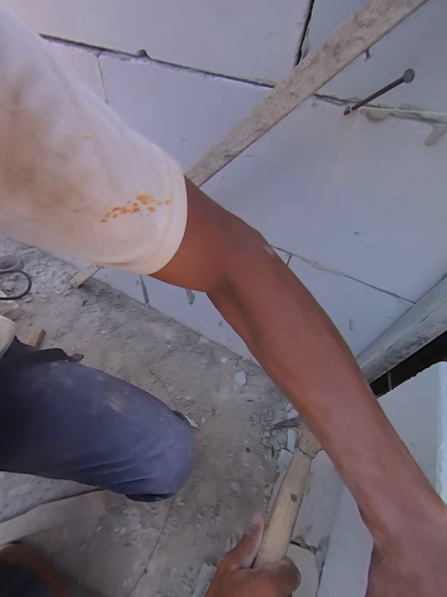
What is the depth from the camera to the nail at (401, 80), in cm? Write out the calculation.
Edges: (344, 115), (414, 71)
Actual size across the view ≈ 7.5 cm
Size in the image = sqrt((414 - 344)^2 + (115 - 71)^2) = 83 px
Focal length ≈ 250 px
Distance = focal length * actual size / size in the image = 250 * 7.5 / 83 = 22.6 cm
